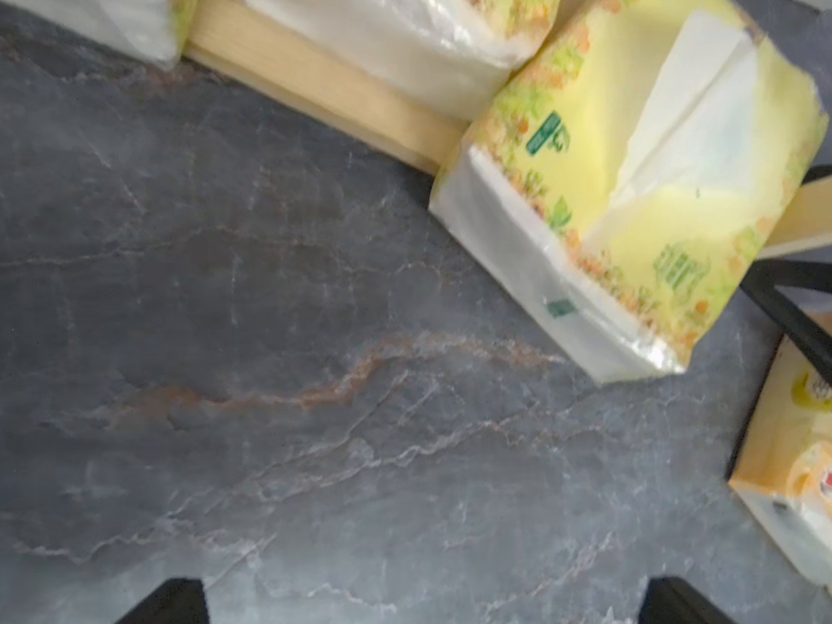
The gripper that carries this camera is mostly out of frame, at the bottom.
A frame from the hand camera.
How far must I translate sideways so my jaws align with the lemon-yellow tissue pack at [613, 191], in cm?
6.3 centimetres to the right or so.
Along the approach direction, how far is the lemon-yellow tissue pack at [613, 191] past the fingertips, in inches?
Roughly 3.4 inches.
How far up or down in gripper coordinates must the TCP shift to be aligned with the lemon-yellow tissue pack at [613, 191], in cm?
Shift 6.1 centimetres up.
